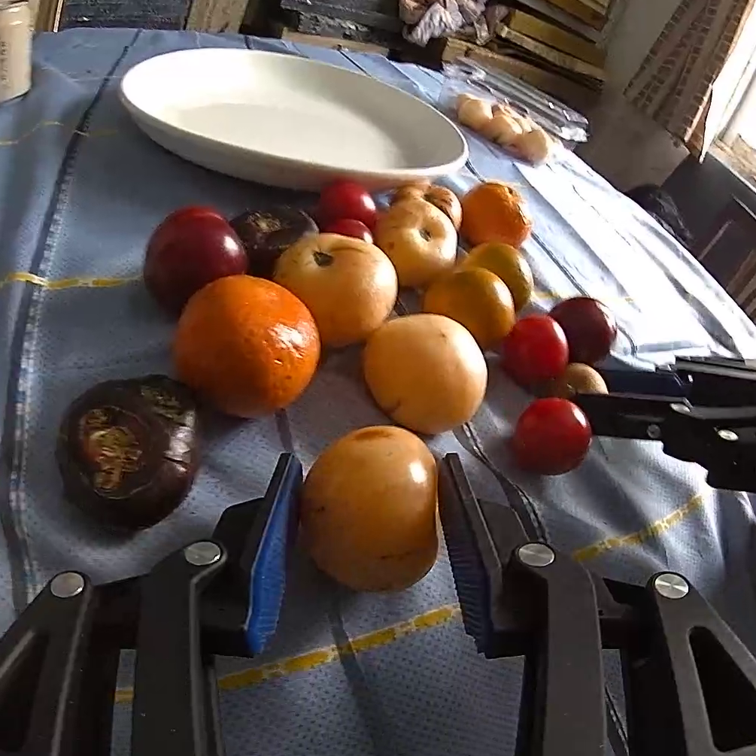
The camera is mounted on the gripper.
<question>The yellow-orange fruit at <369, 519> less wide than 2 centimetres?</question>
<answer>No.</answer>
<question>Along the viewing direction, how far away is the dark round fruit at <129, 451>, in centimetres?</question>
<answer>Approx. 10.7 centimetres.</answer>
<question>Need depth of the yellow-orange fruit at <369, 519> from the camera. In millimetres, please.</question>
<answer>Approx. 97 millimetres.</answer>
